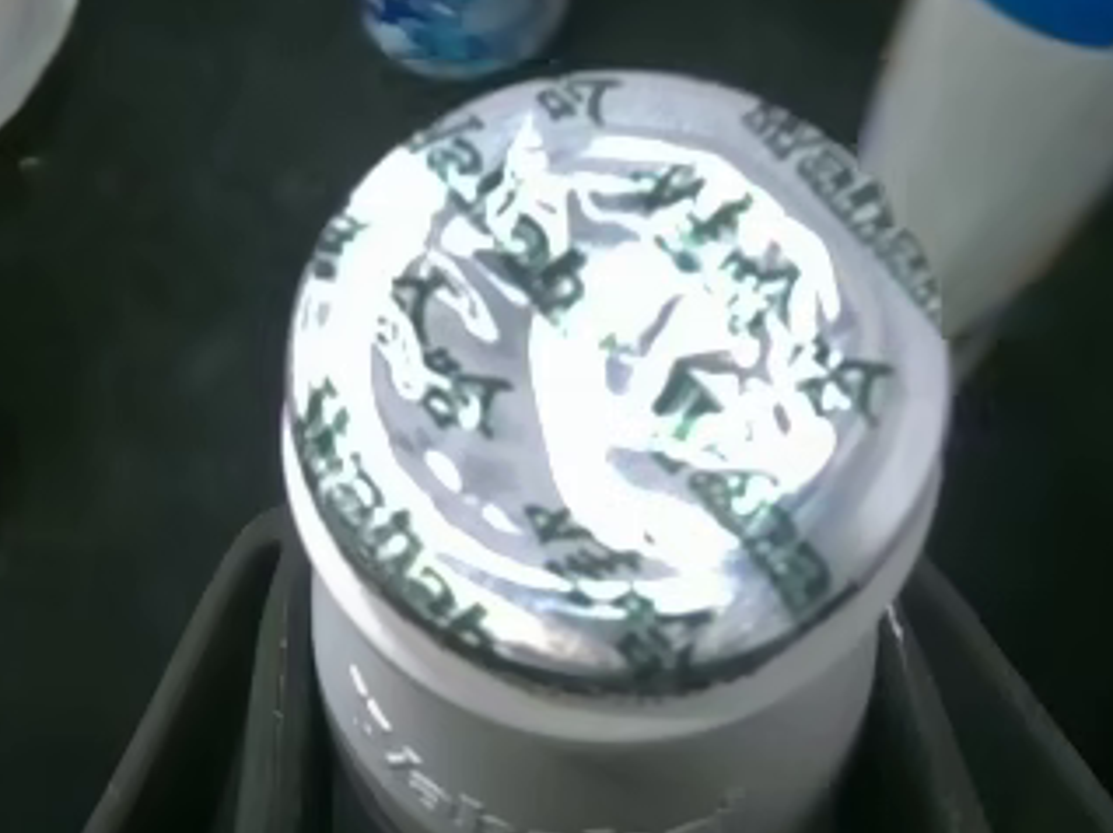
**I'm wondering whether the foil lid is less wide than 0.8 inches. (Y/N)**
N

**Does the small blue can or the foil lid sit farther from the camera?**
The small blue can

